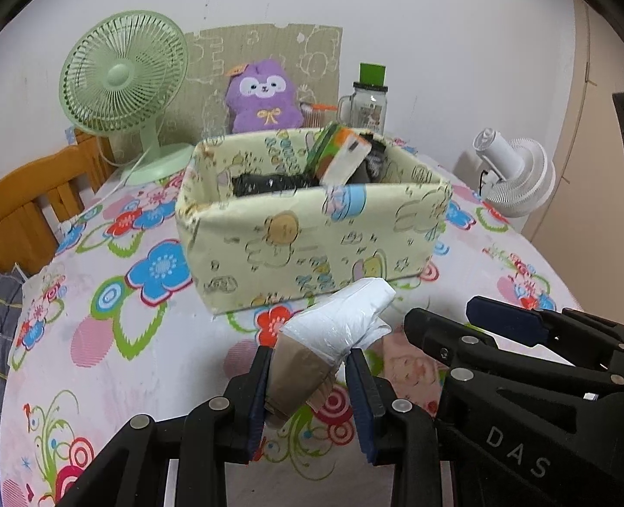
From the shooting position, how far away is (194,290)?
0.722 feet

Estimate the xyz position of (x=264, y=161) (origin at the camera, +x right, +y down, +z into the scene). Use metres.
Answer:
(-0.050, -0.100, 0.273)

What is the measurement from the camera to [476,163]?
0.793 meters

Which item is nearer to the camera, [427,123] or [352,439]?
[352,439]

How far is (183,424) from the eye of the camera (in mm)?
62

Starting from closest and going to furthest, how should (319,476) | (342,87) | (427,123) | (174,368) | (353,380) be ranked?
1. (353,380)
2. (319,476)
3. (174,368)
4. (342,87)
5. (427,123)

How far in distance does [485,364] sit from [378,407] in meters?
0.038

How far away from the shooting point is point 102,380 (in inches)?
5.70

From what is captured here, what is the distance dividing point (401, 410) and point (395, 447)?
0.042ft

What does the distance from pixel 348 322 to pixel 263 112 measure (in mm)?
457

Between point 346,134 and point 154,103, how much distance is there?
12.85 inches

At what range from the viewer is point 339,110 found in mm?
518

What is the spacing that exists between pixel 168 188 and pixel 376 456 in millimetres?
442

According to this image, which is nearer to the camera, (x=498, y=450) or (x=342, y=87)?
(x=498, y=450)

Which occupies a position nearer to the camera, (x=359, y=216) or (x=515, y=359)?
(x=515, y=359)

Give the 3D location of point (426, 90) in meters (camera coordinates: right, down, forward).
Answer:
(0.316, -0.465, 0.597)

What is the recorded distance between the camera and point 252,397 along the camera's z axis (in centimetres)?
7.5

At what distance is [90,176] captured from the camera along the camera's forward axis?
0.454m

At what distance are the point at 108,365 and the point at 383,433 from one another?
0.697ft

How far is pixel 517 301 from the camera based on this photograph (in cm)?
22.1

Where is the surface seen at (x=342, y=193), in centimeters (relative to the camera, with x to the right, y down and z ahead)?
(1.8, -3.6, 15.6)

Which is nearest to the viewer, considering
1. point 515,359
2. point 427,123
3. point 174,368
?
point 515,359

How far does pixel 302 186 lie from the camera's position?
0.246 meters
